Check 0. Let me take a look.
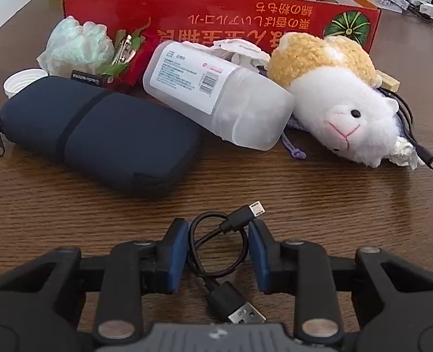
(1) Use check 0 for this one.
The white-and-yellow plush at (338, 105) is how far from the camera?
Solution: approximately 8.1 in
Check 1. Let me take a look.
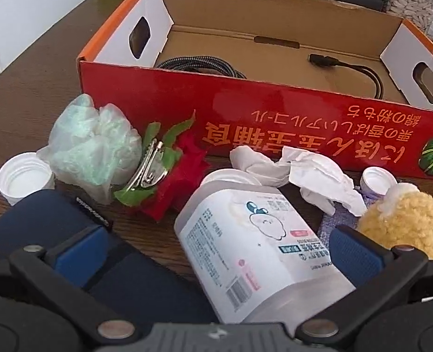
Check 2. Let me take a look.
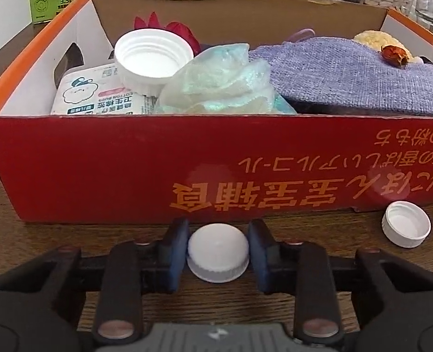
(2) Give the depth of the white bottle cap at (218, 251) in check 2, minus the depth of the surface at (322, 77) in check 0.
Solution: -3.0 in
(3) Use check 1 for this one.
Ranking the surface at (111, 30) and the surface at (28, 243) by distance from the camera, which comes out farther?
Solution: the surface at (111, 30)
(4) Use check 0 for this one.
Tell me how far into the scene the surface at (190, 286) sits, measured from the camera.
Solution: approximately 6.3 in
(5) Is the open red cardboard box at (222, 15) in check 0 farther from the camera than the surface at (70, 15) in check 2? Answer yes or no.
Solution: yes
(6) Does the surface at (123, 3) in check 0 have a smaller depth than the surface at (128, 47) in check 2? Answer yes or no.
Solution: no
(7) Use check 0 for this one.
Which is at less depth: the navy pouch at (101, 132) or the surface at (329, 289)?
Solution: the surface at (329, 289)
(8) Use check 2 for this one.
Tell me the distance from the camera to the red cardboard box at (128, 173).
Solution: approximately 5.9 in
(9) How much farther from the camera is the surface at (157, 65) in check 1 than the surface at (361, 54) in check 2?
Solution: 5.3 in
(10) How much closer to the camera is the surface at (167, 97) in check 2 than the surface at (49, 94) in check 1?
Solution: 5.9 in
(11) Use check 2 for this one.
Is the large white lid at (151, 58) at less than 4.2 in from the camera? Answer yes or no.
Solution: no
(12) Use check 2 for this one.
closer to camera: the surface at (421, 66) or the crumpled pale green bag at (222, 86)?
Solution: the crumpled pale green bag at (222, 86)
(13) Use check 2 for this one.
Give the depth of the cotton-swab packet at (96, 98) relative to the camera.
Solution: approximately 6.7 in
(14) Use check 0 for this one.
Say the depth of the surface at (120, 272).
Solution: approximately 3.3 in
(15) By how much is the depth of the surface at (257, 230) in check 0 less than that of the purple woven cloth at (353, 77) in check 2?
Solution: 2.2 in
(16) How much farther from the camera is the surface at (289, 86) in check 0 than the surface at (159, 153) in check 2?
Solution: 3.6 in
